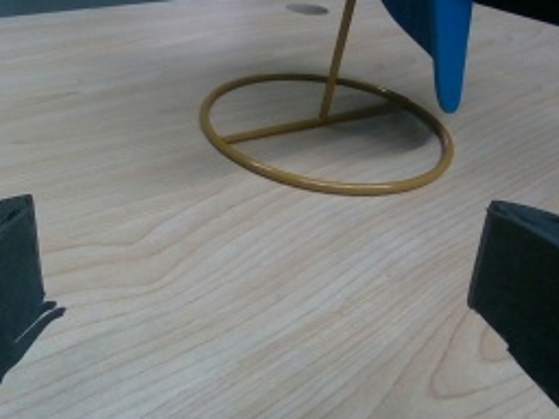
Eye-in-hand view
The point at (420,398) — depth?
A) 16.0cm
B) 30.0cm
A
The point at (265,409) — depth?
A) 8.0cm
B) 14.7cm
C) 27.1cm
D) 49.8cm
B
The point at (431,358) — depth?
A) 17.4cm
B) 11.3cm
A
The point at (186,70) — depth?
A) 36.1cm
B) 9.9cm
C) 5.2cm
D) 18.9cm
A
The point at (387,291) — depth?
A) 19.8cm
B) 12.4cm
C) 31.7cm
A
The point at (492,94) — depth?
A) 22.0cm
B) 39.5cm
B
